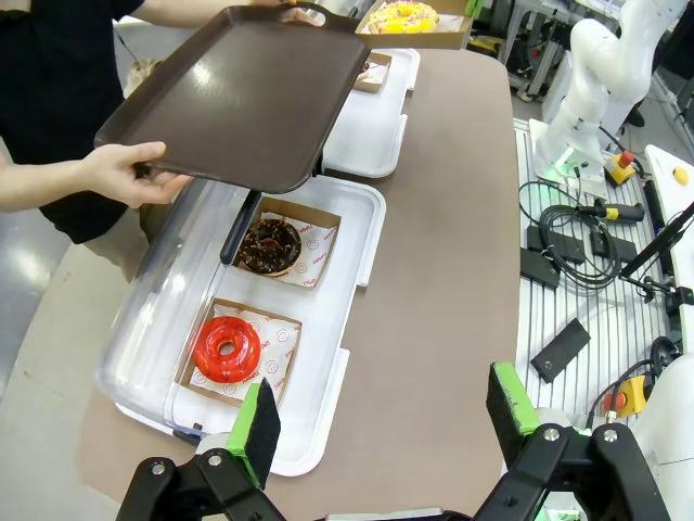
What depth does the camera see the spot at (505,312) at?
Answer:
From where the picture was taken, the spot at (505,312) is about 58.1 centimeters away.
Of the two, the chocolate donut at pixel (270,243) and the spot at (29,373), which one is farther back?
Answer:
Between the chocolate donut at pixel (270,243) and the spot at (29,373), the more distant from the lens is the spot at (29,373).
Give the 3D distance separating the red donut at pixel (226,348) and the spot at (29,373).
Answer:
As the crow flies, the red donut at pixel (226,348) to the spot at (29,373) is 144.7 centimeters.
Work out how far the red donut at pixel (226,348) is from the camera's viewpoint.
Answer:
The z-distance from the camera to the red donut at pixel (226,348) is 50.7 centimeters.
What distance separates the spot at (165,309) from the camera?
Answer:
The z-distance from the camera to the spot at (165,309) is 53.6 centimeters.
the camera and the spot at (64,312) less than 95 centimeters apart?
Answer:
Nope.
